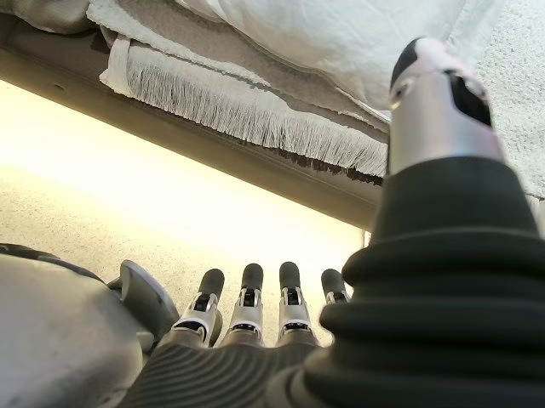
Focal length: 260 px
Operator: How far is point column 169, row 47 from where the picture was taken? I need it in mm.
Robot: Approximately 277 millimetres.
Operator: How far is point column 251, row 36 from where the picture was taken? I need it in mm.
Robot: Approximately 258 millimetres.
Operator: How far is point column 79, row 117 from where the picture was taken? I need it in mm.
Robot: Approximately 435 millimetres.
Operator: How far is point column 84, row 102 from where the picture was taken? I need it in mm.
Robot: Approximately 336 millimetres.
